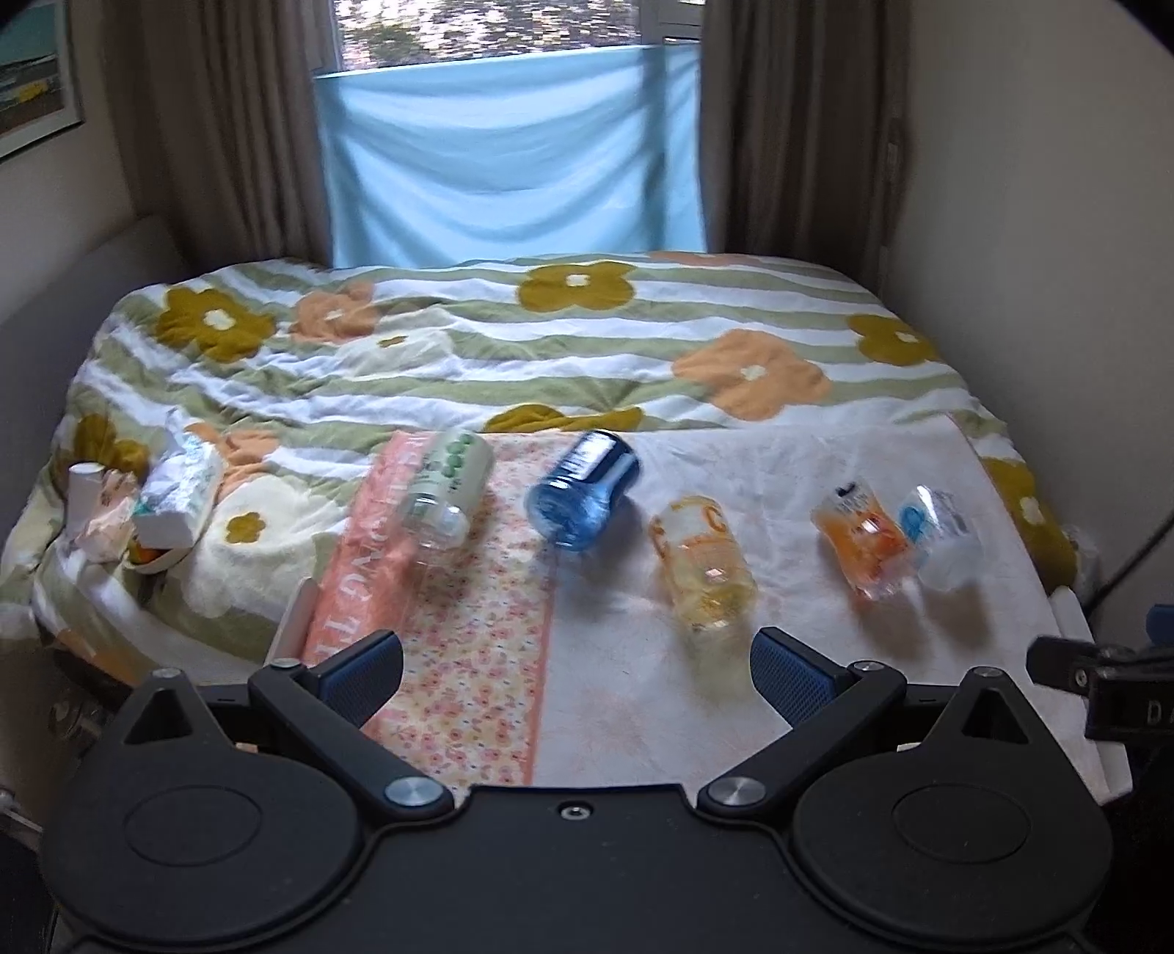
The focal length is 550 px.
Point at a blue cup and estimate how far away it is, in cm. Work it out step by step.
Position in the image: (584, 491)
Edge pixels: (542, 536), (629, 447)
Size in the image = √((629 − 542)² + (536 − 447)²) = 124 px
True size ≈ 10.0 cm
Distance = focal length × true size ÷ size in the image = 550 × 10.0 ÷ 124 = 44.4 cm
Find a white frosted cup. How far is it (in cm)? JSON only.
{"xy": [943, 539], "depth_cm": 35.8}
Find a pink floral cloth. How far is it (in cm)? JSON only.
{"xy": [470, 654], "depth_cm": 38.0}
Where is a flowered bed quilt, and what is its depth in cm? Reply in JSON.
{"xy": [514, 344], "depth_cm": 101.4}
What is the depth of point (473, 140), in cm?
129.2
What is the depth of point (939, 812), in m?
0.05
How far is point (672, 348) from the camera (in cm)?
98.6
